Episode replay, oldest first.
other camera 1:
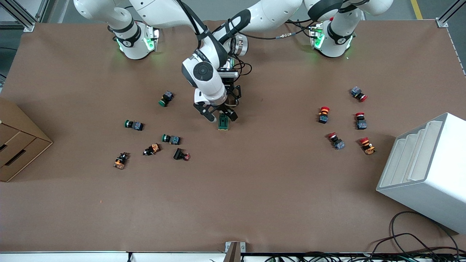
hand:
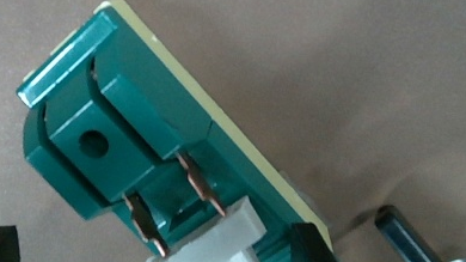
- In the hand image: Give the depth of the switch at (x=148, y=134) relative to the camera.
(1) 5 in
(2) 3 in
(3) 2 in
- (1) 5 in
